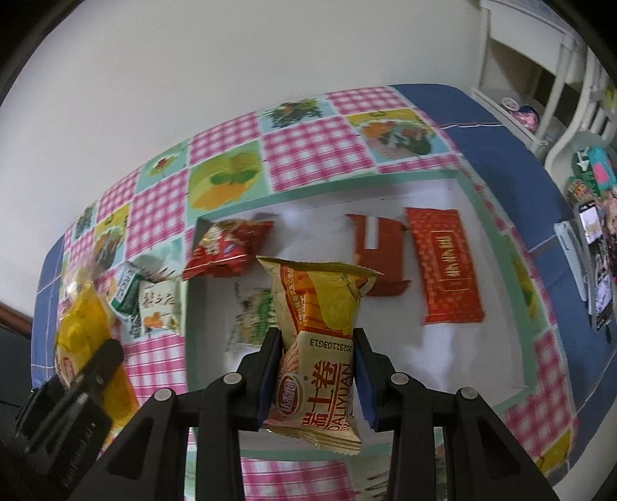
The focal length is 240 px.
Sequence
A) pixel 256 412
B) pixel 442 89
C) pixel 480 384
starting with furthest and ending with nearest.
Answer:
pixel 442 89
pixel 480 384
pixel 256 412

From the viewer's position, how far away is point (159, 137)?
1.035 ft

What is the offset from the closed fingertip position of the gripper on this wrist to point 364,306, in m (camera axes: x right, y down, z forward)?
(0.043, -0.007, 0.066)

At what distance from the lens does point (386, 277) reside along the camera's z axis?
0.176m

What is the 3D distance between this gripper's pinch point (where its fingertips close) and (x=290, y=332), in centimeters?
2.8

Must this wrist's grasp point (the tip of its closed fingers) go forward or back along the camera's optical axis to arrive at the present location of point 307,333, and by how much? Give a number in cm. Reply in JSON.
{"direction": "back", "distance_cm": 3.5}

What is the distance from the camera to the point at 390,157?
0.257 metres

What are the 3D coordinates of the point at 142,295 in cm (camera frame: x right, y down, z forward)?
(-19.9, 2.8, 22.4)

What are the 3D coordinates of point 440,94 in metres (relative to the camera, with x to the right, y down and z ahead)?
(0.250, -0.349, 0.318)

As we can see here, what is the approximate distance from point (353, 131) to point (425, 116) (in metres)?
0.134

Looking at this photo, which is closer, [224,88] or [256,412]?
[256,412]

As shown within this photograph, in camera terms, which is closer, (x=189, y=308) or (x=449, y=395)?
(x=449, y=395)

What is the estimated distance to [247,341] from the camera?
18.1 cm

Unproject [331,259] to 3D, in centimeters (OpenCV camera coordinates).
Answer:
(1.7, -1.1, 21.7)

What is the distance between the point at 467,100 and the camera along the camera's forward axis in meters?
0.310

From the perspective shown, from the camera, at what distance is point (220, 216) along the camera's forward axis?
0.781 feet

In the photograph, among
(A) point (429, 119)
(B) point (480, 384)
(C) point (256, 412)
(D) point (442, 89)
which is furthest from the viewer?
(D) point (442, 89)

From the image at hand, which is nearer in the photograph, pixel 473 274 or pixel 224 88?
pixel 473 274

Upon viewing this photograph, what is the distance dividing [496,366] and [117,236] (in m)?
0.528

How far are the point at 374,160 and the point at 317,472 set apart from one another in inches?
12.99

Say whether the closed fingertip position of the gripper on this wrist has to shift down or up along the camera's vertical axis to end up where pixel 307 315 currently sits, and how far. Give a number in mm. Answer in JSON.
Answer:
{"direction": "up", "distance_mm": 19}

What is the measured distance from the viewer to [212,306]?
0.219 meters

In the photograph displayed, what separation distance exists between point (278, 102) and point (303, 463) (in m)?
0.498

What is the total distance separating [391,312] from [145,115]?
477 millimetres

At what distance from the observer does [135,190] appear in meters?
0.317

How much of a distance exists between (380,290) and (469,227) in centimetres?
12.6

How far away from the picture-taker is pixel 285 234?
0.774ft
